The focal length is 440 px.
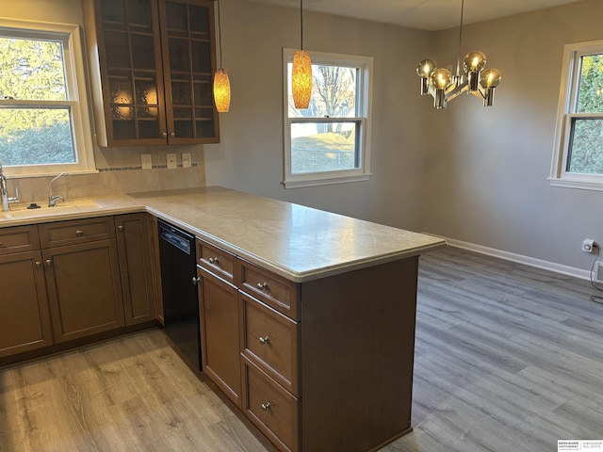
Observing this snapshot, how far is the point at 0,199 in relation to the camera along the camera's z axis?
294 cm

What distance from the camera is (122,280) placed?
2955 millimetres

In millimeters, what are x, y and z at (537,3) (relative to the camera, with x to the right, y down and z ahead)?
(2068, -1953, 3861)

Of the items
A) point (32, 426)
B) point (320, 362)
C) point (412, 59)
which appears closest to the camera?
point (320, 362)

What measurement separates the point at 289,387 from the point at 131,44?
99.7 inches

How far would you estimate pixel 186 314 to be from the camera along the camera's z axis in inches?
101

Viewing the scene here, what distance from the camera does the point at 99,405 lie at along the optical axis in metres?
2.32

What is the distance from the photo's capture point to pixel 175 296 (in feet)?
8.85

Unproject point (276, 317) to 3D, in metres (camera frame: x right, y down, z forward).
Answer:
(-0.10, 0.36, 1.73)

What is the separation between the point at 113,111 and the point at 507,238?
398cm

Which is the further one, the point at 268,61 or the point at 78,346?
the point at 268,61

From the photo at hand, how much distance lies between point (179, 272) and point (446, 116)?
376 centimetres

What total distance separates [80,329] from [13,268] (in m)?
0.56

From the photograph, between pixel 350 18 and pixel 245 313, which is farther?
pixel 350 18

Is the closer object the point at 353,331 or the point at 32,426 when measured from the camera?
the point at 353,331

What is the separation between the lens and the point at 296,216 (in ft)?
8.28

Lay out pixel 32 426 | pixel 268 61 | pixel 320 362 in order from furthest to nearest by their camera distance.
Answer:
1. pixel 268 61
2. pixel 32 426
3. pixel 320 362

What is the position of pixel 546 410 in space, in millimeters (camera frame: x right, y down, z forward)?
(1260, 945, 2262)

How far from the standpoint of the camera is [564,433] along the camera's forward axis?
2092 mm

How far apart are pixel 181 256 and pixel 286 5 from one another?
8.33ft

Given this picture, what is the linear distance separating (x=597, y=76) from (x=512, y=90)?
73 cm

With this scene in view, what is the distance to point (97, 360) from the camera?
2773 mm

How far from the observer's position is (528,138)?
434cm
